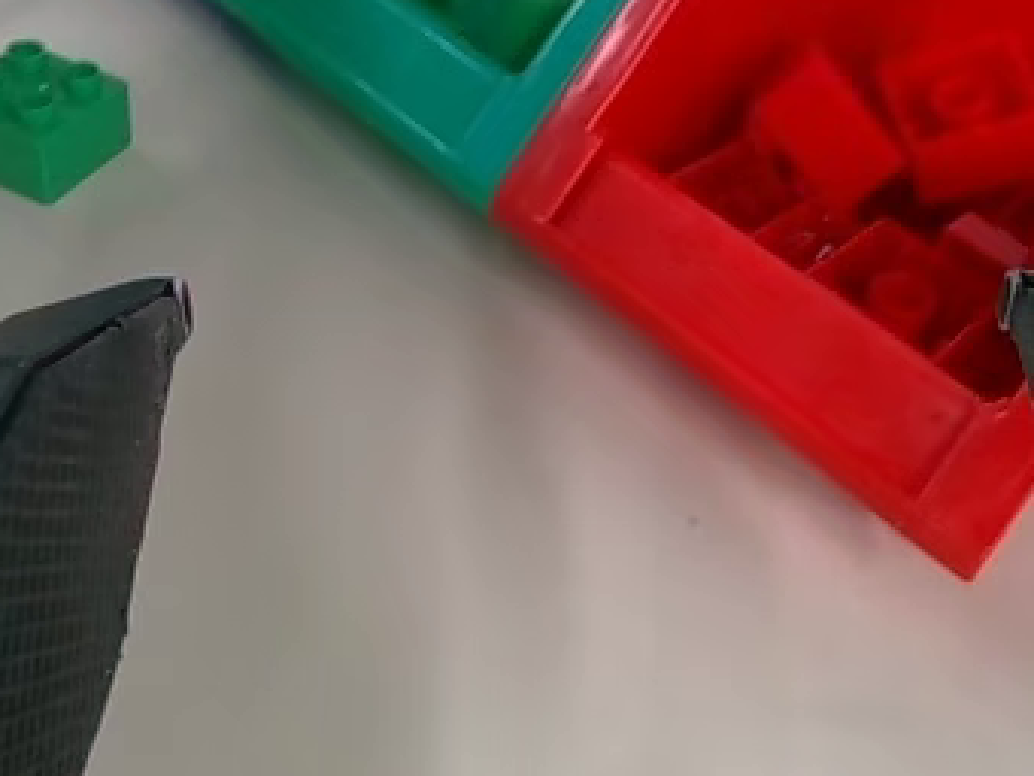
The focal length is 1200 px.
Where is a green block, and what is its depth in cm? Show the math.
Location: (31, 122)
Opposite edges: (5, 185), (57, 56)
Apparent size = √((57 − 5)² + (185 − 56)²) = 139 px
Physical size ≈ 3.4 cm
Distance from the camera = focal length × physical size / apparent size = 1200 × 3.4 / 139 = 29.4 cm
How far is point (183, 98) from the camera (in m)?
0.31
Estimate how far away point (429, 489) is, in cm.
22.3
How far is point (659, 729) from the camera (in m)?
0.19
